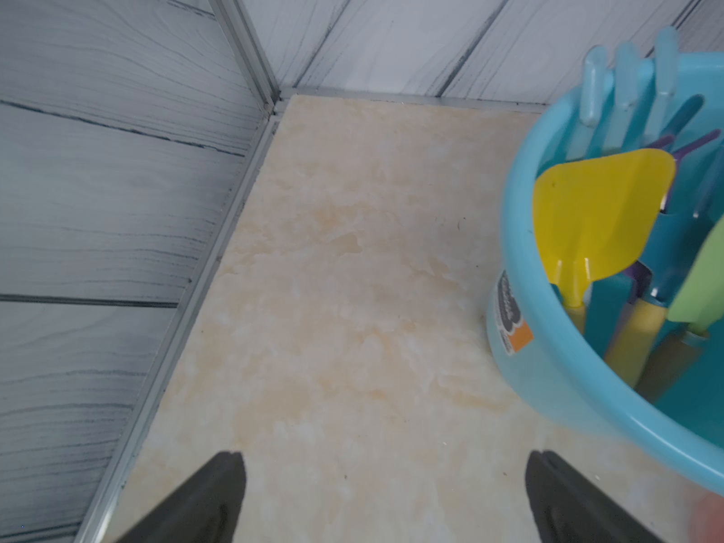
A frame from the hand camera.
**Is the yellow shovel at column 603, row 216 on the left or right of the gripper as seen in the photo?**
right

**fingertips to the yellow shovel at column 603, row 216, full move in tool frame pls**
Right 13.4 cm, up 4.1 cm, forward 11.1 cm.

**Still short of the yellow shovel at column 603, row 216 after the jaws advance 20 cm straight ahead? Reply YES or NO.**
NO.

